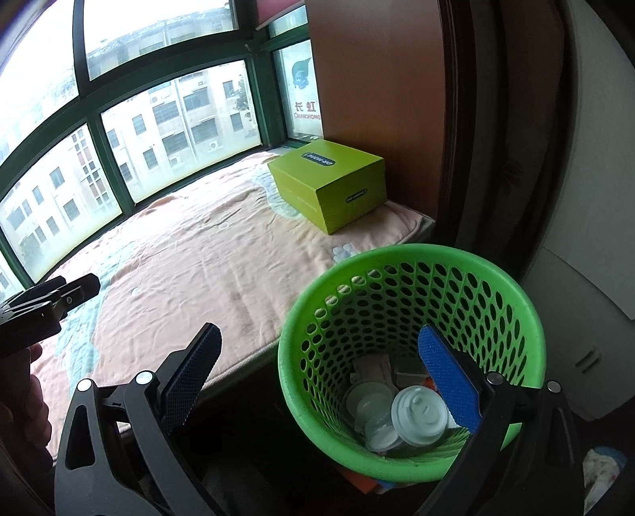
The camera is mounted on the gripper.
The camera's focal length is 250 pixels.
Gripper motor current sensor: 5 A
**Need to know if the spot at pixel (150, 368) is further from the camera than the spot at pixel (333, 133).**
No

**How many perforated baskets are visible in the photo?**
There is one perforated basket visible.

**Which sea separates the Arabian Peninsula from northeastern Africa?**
The Red Sea separates the Arabian Peninsula from northeastern Africa.

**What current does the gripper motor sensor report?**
The gripper motor current sensor reports 5 A.

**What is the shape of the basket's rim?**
Round.

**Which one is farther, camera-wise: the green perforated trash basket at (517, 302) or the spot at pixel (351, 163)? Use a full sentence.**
Checking the green perforated trash basket at (517, 302) against the spot at pixel (351, 163), the farther from the camera turns out to be the spot at pixel (351, 163).

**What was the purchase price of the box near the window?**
The photo cannot show its price.

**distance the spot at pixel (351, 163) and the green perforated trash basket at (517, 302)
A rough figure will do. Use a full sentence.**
As the crow flies, the spot at pixel (351, 163) to the green perforated trash basket at (517, 302) is 32cm.

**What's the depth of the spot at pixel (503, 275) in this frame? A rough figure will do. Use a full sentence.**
The camera sees the spot at pixel (503, 275) at a depth of 22cm.

